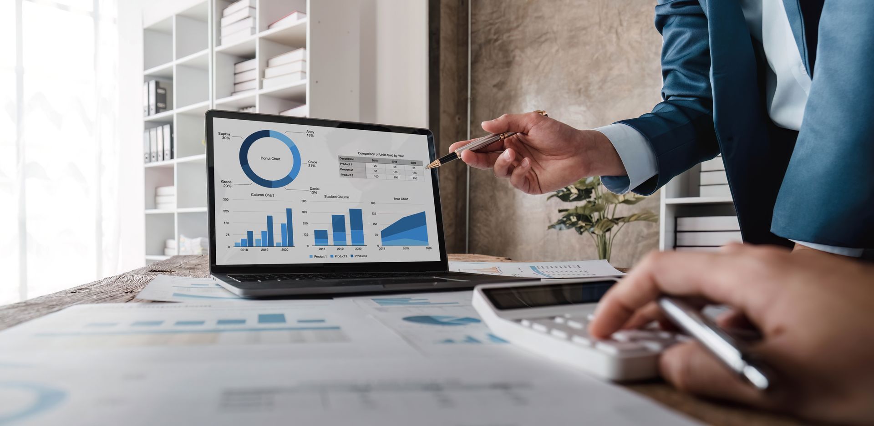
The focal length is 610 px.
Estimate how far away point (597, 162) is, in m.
0.794
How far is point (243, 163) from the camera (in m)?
0.708
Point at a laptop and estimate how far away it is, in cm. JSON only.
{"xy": [323, 207], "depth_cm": 72.6}
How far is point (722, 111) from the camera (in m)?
0.667
